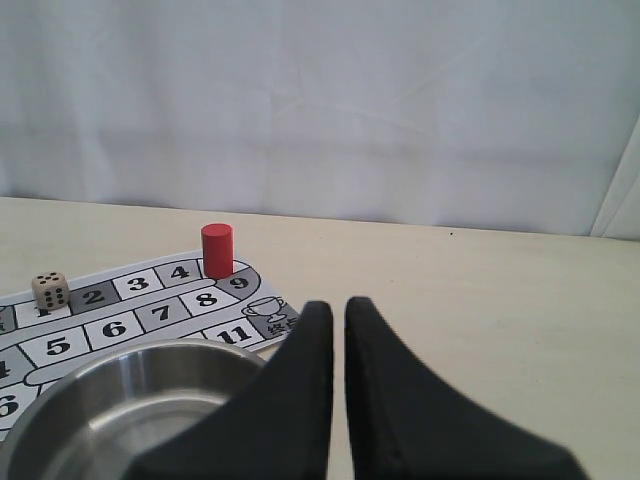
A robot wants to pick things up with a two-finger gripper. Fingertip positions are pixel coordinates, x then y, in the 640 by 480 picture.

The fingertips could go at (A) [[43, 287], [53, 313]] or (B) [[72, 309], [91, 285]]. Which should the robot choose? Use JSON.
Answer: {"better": "A", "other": "slips"}

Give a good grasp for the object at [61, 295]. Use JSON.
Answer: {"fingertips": [[23, 305], [80, 292]]}

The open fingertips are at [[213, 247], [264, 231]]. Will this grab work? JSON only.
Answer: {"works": false, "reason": "finger_hits_object"}

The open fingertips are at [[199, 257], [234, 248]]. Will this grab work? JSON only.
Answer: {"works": true}

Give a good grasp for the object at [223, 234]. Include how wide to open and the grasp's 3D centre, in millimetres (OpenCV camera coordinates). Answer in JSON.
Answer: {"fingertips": [[193, 254], [242, 251]], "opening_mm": 55, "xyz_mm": [-116, 37, 565]}

